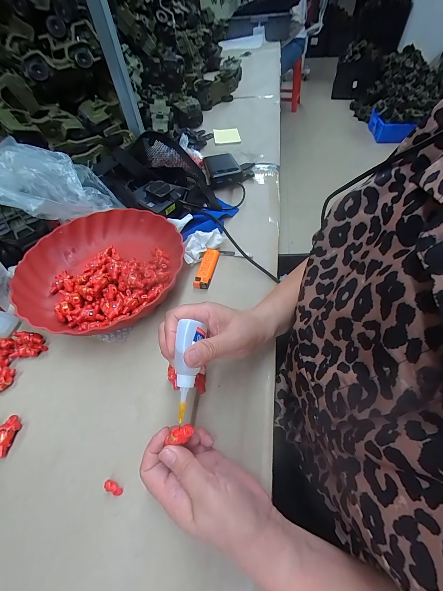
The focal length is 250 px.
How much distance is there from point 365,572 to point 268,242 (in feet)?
1.339

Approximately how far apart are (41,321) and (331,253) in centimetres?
38.3

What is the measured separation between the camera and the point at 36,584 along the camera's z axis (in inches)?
8.37

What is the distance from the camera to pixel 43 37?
2.288 ft

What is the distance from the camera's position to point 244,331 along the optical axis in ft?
0.803

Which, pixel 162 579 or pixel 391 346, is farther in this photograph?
pixel 162 579

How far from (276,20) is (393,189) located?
2479mm

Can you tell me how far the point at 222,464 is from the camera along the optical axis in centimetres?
24.5

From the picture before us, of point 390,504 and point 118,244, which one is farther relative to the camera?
point 118,244

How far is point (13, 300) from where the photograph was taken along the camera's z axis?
1.121 feet

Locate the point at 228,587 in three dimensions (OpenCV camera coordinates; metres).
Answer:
(0.006, 0.237, 0.205)

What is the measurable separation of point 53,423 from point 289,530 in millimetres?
267

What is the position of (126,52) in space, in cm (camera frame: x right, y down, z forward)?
(-27.0, -69.3, 72.0)

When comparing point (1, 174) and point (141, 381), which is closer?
point (141, 381)

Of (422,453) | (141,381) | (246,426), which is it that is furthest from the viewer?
(141,381)

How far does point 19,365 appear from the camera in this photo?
34.1 cm

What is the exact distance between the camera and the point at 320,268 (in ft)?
0.898

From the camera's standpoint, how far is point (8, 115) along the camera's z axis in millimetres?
605

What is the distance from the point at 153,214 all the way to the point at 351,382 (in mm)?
392

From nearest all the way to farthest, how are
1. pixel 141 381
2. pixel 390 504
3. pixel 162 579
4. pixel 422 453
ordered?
1. pixel 422 453
2. pixel 390 504
3. pixel 162 579
4. pixel 141 381

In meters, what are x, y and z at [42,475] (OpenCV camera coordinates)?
(-0.185, 0.186, 0.262)

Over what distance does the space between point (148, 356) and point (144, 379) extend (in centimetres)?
3.0

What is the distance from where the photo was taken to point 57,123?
0.639m
